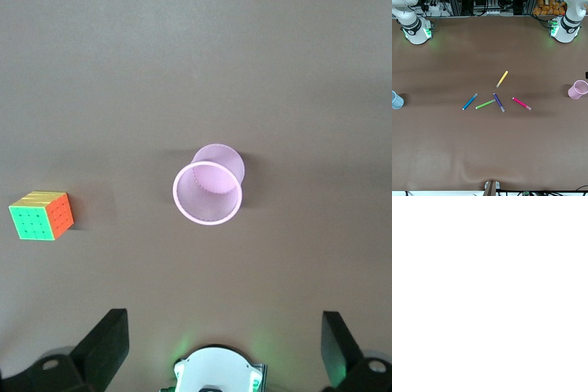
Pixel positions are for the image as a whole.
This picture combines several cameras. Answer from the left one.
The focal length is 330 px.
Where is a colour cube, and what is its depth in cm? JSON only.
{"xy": [42, 216], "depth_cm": 50.3}
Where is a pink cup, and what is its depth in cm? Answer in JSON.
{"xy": [209, 185], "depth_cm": 51.7}
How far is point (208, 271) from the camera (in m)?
0.594
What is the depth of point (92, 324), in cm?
67.6
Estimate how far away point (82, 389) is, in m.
0.085
